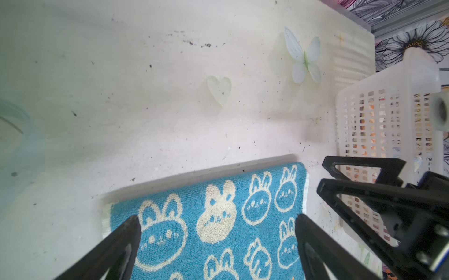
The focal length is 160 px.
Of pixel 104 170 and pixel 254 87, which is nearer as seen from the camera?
pixel 104 170

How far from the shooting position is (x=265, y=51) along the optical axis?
0.225m

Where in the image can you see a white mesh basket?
[378, 126]

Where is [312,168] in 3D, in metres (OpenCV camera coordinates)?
(0.157, 0.047, 0.291)

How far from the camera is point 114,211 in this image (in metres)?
0.127

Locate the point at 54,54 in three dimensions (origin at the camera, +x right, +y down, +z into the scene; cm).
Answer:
(-12.7, -6.0, 11.1)

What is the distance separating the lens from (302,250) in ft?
0.302

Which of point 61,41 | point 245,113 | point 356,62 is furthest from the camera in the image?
point 356,62

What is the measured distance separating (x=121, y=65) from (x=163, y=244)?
159 millimetres

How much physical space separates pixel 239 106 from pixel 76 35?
0.165 metres

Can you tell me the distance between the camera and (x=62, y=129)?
0.377 feet

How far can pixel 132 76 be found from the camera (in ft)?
0.454

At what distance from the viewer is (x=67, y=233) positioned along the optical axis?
11.8 centimetres

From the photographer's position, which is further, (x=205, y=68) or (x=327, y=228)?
(x=327, y=228)

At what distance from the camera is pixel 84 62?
0.396 ft

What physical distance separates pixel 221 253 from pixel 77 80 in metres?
0.211

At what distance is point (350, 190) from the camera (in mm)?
136
